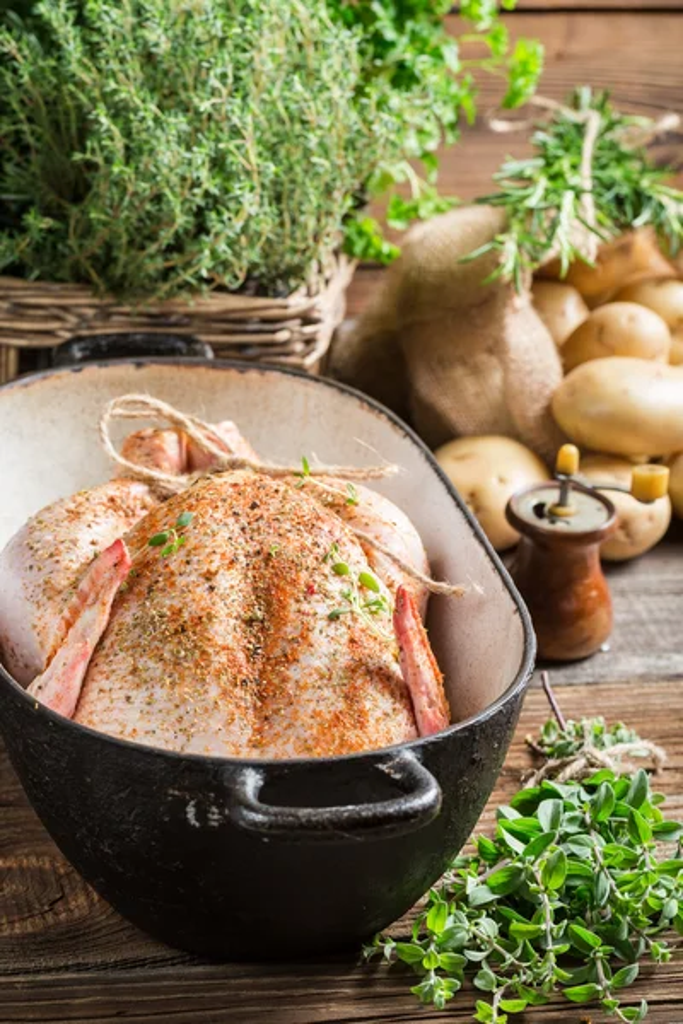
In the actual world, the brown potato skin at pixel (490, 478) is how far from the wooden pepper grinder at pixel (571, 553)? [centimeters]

13.0

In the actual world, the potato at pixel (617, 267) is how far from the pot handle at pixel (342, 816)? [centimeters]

68.6

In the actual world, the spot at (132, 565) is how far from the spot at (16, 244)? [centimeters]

32.9

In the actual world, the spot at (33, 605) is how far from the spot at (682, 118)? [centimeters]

92.3

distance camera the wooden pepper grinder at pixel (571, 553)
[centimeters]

116.7

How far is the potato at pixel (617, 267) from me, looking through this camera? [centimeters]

138.8

